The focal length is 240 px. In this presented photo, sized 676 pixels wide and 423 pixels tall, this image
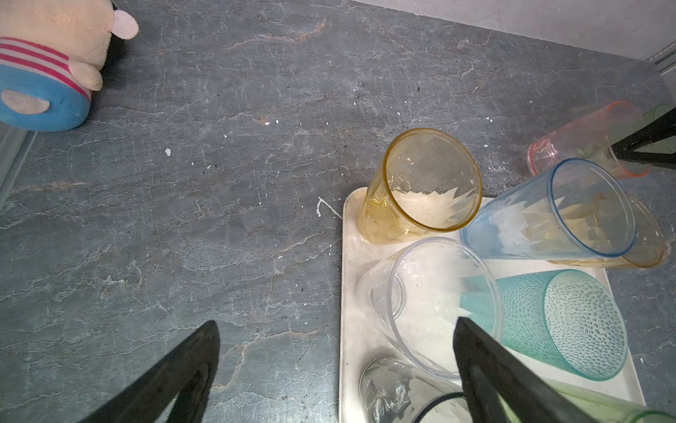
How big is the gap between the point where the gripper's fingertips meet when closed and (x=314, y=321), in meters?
0.196

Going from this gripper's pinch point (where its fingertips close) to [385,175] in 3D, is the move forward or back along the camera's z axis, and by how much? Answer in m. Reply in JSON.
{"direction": "forward", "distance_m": 0.086}

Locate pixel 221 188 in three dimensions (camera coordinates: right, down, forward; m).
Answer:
(-0.148, -0.015, 0.301)

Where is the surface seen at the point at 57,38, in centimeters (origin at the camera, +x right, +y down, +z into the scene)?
(-30.5, -16.4, 25.6)

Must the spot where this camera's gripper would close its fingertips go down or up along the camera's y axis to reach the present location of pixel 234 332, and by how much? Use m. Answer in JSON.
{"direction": "down", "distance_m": 0.082}

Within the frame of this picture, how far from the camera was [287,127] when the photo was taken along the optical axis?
34.1 cm

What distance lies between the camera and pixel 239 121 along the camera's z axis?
33.3 cm

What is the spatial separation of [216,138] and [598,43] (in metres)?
0.809

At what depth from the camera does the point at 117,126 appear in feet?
0.999

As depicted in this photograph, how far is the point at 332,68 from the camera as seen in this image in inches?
15.22

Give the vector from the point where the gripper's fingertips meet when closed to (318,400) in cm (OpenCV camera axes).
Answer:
(-2.0, 14.6, 15.6)

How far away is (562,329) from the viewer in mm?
192

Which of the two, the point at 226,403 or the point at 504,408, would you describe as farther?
the point at 226,403

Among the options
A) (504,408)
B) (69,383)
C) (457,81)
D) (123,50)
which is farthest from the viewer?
(457,81)

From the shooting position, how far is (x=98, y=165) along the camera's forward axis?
28.7 centimetres

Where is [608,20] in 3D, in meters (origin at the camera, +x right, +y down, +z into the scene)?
(0.558, -0.346, 0.486)

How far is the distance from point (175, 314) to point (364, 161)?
286 mm

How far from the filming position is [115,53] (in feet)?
1.100

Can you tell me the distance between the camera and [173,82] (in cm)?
33.5

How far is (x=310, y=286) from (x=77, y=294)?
9.46 inches

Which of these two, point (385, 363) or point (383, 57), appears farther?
point (383, 57)

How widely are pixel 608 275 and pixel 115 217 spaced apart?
0.671 m

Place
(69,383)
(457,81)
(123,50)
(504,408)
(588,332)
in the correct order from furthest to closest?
(457,81) → (123,50) → (69,383) → (588,332) → (504,408)

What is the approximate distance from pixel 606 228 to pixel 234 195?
0.388 meters

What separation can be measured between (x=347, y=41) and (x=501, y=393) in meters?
0.461

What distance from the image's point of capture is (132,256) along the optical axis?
0.866 ft

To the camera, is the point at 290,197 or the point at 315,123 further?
the point at 315,123
